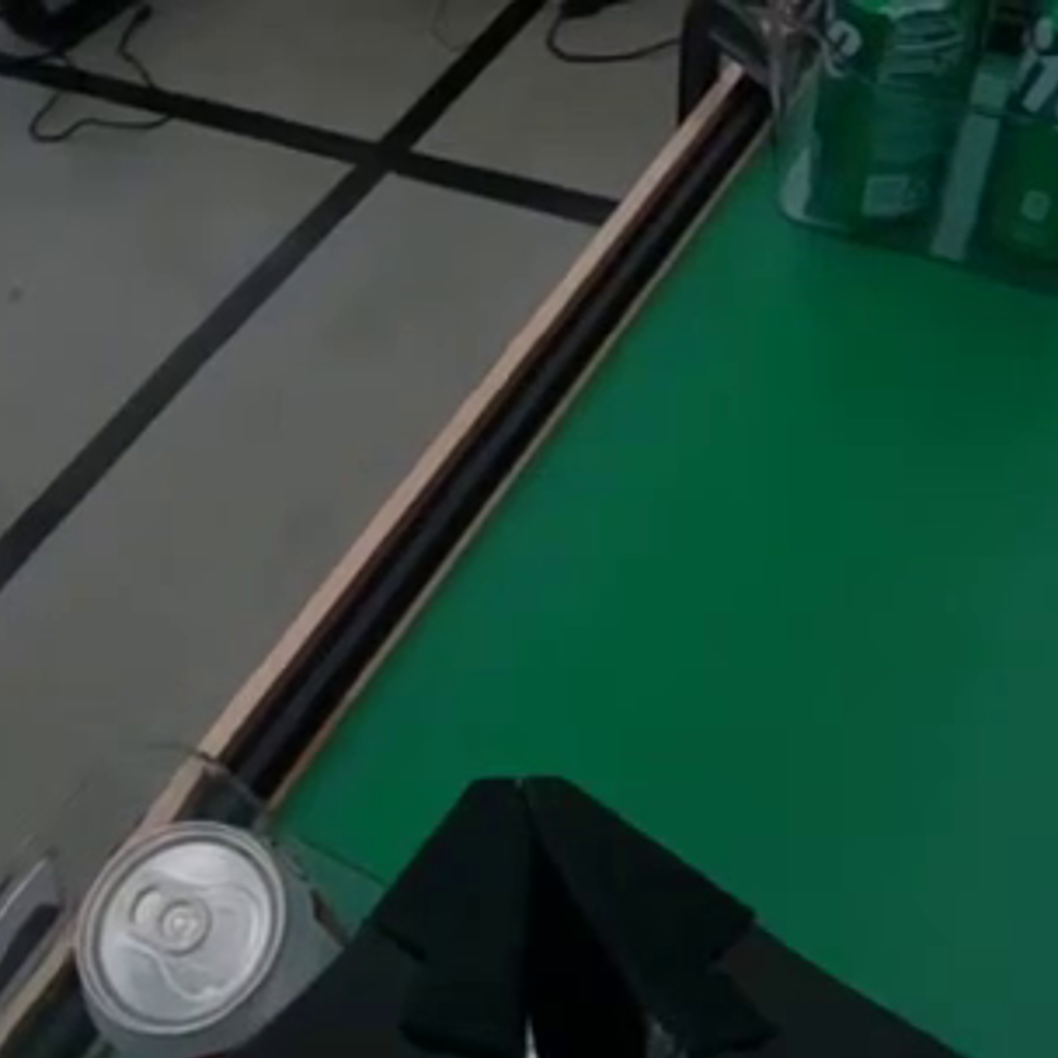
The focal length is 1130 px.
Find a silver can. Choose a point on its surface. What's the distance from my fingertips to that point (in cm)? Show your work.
Where the fingertips would meet: at (509, 835), depth ≈ 11.0 cm
Silver can: at (207, 941), depth ≈ 26.7 cm
Ahead = object depth − fingertip depth = 26.7 − 11.0 = 15.7 cm
Right of the fingertips ≈ -5.7 cm
Down from the fingertips ≈ 5.3 cm
Distance = √(ahead² + right² + down²) = √(15.7² + (-5.7)² + 5.3²) = 17.5 cm
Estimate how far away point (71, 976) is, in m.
0.389
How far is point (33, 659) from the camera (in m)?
1.615
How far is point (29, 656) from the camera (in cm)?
162.0
